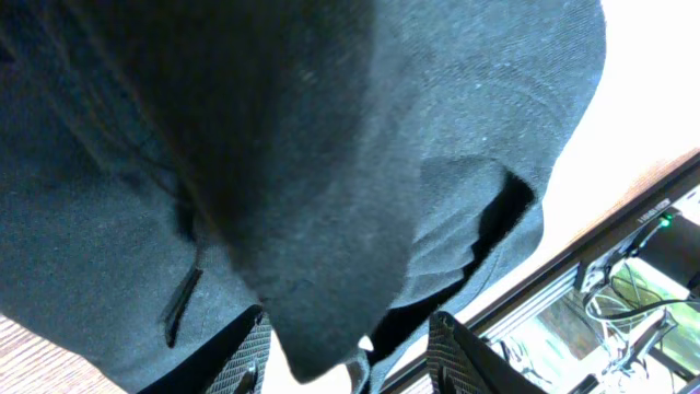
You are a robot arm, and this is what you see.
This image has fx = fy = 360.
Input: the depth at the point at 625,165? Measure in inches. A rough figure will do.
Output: Roughly 13 inches.
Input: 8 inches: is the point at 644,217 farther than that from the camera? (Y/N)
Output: Y.
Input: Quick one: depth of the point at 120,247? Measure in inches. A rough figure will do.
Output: Roughly 5 inches.
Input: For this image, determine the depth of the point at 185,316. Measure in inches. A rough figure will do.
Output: Roughly 6 inches.
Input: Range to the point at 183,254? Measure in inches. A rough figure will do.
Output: Roughly 5 inches.
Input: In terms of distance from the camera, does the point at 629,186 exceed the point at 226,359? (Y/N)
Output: Y.
